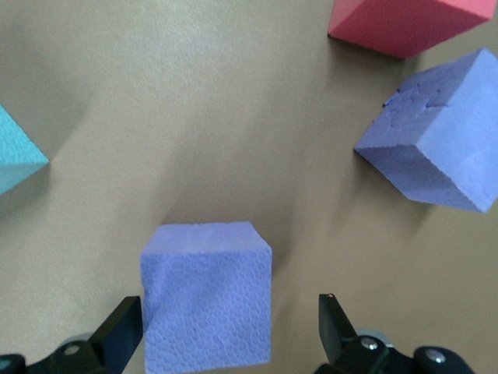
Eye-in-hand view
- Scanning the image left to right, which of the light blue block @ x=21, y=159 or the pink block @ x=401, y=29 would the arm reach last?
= the pink block
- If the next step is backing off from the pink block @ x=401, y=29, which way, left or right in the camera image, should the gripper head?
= left
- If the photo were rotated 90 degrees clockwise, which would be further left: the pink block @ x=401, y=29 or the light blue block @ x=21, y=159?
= the light blue block
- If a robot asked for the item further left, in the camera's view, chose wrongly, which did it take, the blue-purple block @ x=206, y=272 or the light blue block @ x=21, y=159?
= the blue-purple block
